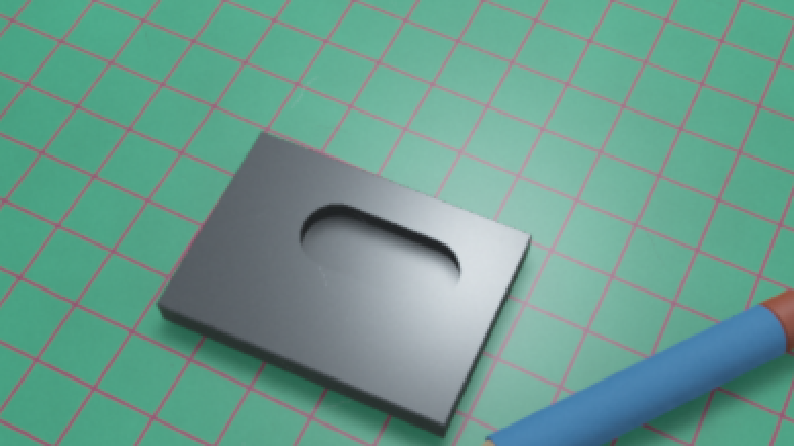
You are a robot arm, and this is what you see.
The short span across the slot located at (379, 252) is 2 cm.
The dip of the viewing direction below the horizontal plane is 60°.
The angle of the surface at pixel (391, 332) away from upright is 90°.
